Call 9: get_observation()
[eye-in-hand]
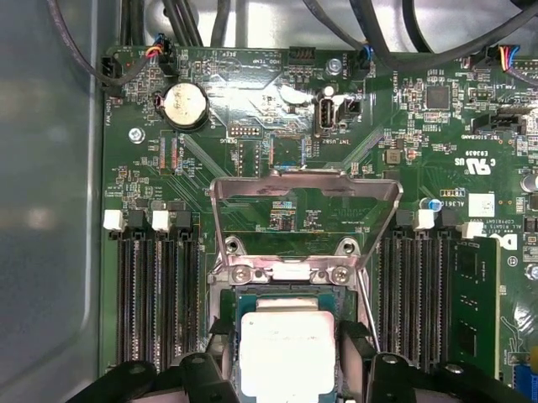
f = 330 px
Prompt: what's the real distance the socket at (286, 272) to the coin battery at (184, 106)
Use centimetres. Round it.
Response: Roughly 9cm

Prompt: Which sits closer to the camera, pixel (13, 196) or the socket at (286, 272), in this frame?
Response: Pixel (13, 196)

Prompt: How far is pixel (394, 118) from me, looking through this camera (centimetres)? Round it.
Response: Roughly 16cm

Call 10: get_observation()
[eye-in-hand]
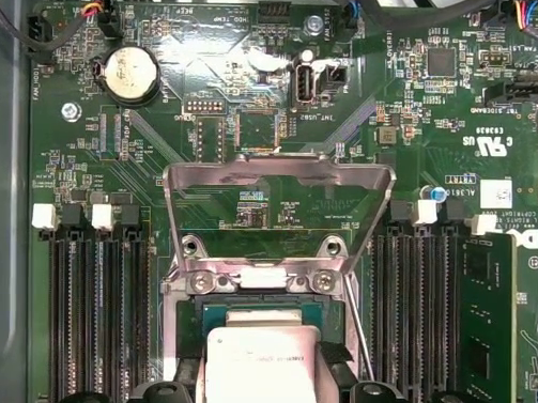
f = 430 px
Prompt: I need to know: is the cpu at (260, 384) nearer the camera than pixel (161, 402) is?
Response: Nope

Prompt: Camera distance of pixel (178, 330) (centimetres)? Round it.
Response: Roughly 16cm

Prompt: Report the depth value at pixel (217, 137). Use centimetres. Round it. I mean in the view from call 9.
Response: Roughly 16cm

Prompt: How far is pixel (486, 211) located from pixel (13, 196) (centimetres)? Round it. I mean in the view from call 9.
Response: Roughly 20cm

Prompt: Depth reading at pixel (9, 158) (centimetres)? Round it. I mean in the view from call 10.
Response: Roughly 15cm

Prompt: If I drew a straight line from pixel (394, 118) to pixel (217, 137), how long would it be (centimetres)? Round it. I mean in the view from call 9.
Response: Roughly 9cm

